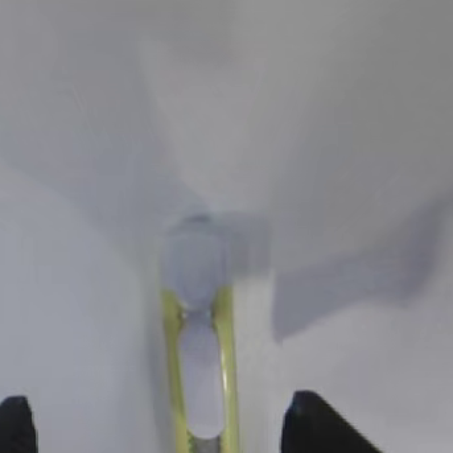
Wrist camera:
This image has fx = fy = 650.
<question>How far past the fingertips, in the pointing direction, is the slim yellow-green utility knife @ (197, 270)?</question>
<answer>2.4 centimetres</answer>
